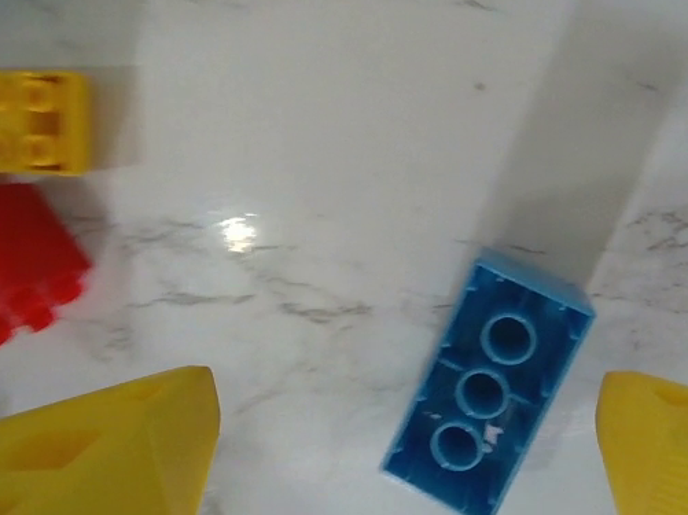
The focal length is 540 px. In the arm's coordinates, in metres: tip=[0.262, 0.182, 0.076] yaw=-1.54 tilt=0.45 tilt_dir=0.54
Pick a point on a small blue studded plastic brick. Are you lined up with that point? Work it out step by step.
Small blue studded plastic brick: pixel (519, 326)
Going straight down, the gripper lands at: (451, 321)
Error right in the image ≈ 0.017 m
Error up in the image ≈ -0.002 m
Image right, in the arm's axes = (cos(yaw), sin(yaw)) = (cos(-1.54), sin(-1.54)) = (0.031, -1.000)
Image up, in the arm's axes = (-sin(yaw), cos(yaw)) = (1.000, 0.031)
Move = error right × image right + error up × image up = 0.017 × (0.031, -1.000) + (-0.002) × (1.000, 0.031) = (-0.001, -0.017) m
New position = tip + move = (0.262, 0.182) + (-0.001, -0.017) = (0.261, 0.165) m
Length of the move = √((-0.001)² + (-0.017)²) = 0.017 m
Lined up (within 0.02 m)? 0.017 < 0.02, so yes
